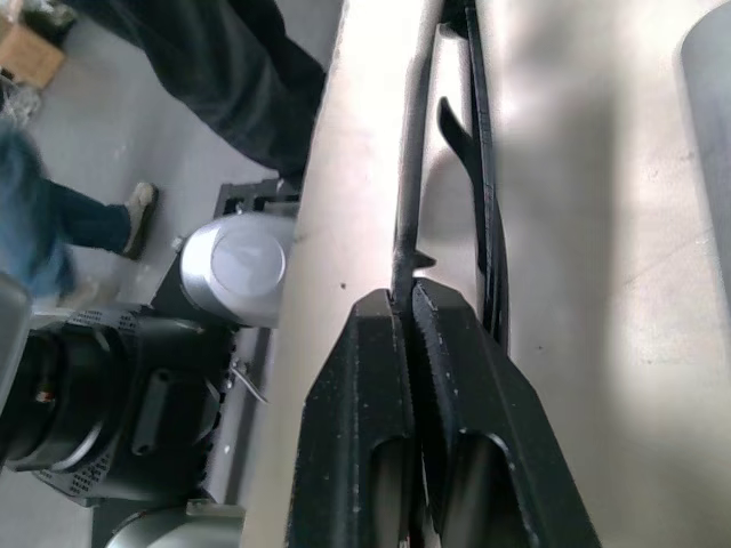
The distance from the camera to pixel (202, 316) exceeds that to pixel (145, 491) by 5.6 cm.
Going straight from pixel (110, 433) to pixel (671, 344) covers 28.1 cm.
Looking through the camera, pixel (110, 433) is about 26.2 cm away.
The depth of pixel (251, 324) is 32.2 cm.
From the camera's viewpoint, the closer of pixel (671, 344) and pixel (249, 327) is pixel (671, 344).
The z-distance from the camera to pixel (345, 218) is 16.7 cm.
